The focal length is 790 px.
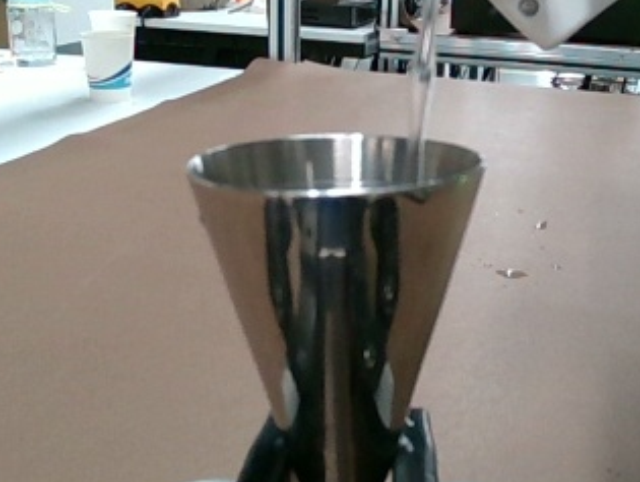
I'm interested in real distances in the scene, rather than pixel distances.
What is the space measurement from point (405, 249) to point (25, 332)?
0.37 meters

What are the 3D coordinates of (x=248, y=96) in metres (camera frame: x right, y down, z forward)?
(-0.092, -0.190, 1.037)

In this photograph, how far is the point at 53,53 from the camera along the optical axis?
1.31 metres

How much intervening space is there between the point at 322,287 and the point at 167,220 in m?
0.51

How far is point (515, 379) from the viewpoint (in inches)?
15.54

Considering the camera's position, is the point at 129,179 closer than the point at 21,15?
Yes

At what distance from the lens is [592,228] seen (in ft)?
1.97

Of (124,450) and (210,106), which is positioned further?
(210,106)

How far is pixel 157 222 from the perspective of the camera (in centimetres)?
59.9

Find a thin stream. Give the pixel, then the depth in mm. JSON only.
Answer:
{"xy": [425, 31], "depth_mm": 233}

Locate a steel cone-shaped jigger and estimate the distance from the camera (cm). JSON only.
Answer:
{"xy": [332, 275], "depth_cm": 11.1}

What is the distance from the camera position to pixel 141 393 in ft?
1.26

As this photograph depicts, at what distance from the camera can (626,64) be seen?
163.6cm

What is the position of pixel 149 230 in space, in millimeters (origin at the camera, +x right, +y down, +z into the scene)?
(-122, -8, 585)

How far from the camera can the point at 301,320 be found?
0.12 m

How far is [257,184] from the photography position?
0.457ft

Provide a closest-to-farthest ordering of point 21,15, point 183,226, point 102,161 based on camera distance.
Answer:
point 183,226 → point 102,161 → point 21,15

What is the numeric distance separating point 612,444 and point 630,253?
24.1 centimetres

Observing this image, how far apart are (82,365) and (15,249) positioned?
0.17m
